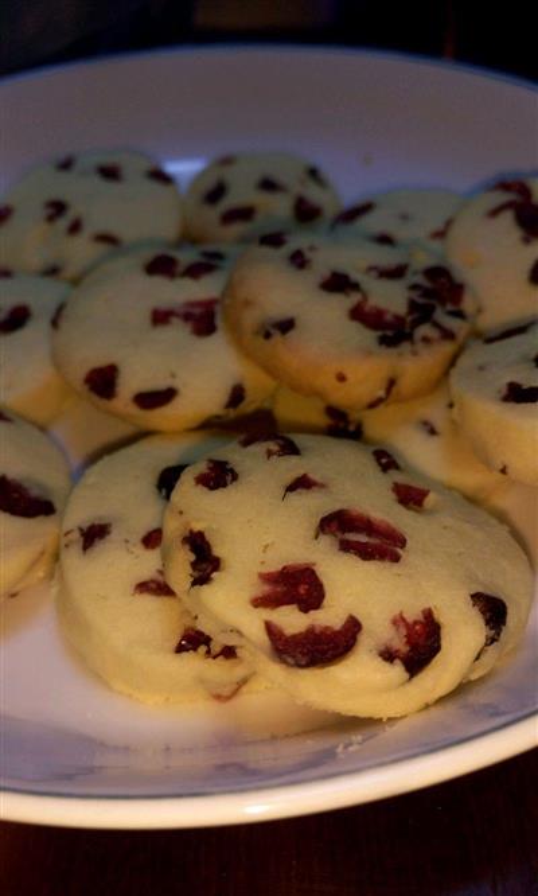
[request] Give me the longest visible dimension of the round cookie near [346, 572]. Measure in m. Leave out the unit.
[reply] 0.053
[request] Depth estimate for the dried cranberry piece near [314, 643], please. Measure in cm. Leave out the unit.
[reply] 19.0
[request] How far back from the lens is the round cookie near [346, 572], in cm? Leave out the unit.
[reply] 19.7
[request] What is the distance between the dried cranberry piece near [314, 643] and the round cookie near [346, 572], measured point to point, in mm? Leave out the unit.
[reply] 13
